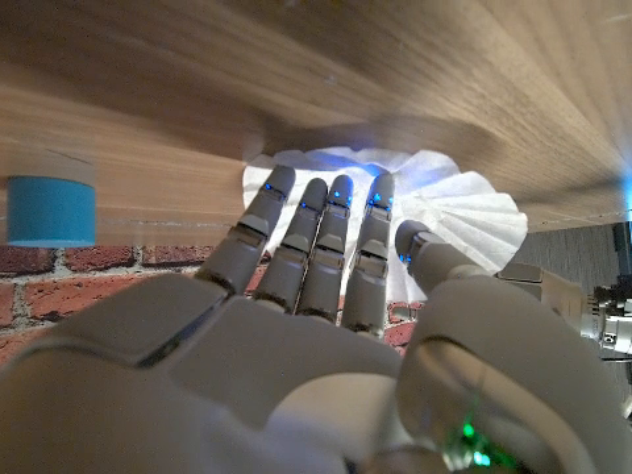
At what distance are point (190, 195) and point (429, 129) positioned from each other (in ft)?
0.612

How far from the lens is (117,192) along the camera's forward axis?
0.231 meters

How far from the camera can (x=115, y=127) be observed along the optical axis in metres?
0.134

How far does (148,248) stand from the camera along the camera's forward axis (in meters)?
0.594

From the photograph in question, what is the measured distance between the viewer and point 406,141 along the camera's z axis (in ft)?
0.490

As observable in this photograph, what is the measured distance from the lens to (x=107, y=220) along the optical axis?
0.335 meters

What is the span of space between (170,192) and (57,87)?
13.1 centimetres

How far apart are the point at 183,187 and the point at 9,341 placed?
1.553 ft

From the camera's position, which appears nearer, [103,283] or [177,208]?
[177,208]

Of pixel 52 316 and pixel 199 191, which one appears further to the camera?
pixel 52 316

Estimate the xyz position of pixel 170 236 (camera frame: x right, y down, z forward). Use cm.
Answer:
(-21.4, 0.0, 47.1)

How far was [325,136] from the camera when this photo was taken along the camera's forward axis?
0.143 metres

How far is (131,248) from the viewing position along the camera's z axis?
58.1 cm

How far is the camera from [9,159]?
0.554 feet

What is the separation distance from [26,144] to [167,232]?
291mm

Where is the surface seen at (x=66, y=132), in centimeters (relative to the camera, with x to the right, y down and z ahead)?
(-10.3, -4.0, 13.9)

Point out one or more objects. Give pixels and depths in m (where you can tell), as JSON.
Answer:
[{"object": "bottle cap", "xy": [49, 210], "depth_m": 0.193}, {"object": "filter", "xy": [473, 204]}]

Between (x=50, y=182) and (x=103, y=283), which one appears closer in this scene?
(x=50, y=182)
